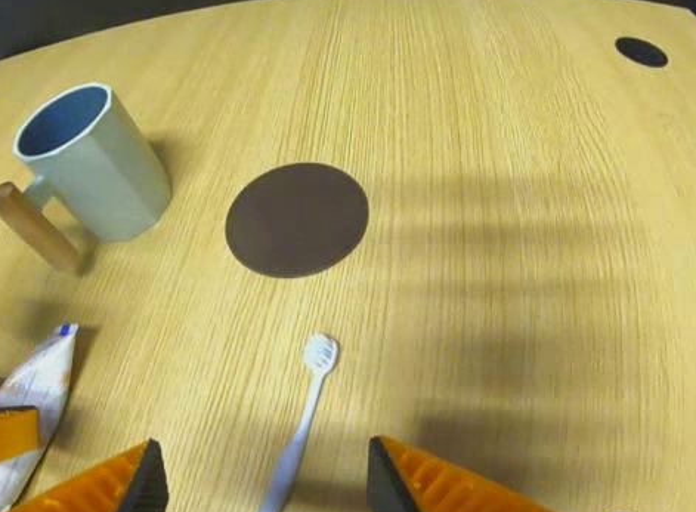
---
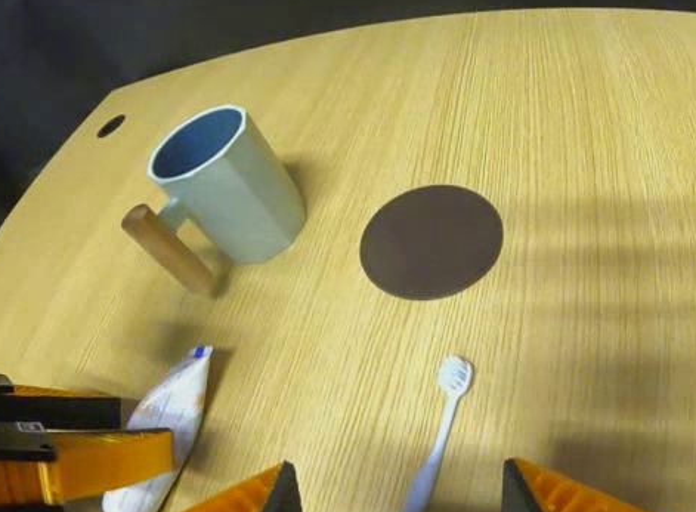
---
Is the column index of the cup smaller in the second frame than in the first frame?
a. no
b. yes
a
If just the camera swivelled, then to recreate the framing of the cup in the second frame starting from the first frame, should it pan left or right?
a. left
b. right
a
